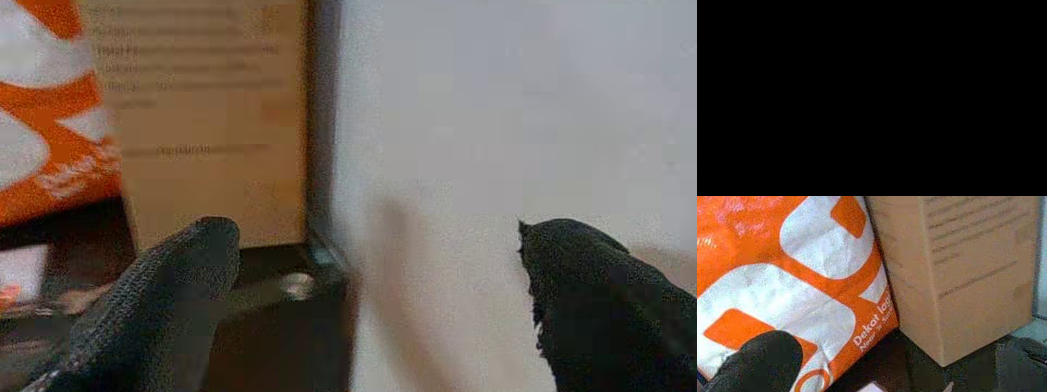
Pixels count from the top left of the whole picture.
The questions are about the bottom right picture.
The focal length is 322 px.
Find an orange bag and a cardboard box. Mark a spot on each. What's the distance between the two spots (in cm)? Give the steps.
Orange bag: at (767, 272), depth ≈ 36.8 cm
Cardboard box: at (954, 233), depth ≈ 37.5 cm
Offset in the image plane ≈ 22.2 cm
Depth offset = 37.5 - 36.8 = 0.7 cm
Straight-line distance = sqrt(offset in the image plane^2 + depth offset^2) = sqrt(22.2^2 + 0.7^2) = 22.2 cm
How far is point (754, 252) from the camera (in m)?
0.353
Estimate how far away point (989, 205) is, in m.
0.376
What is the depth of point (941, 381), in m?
0.455
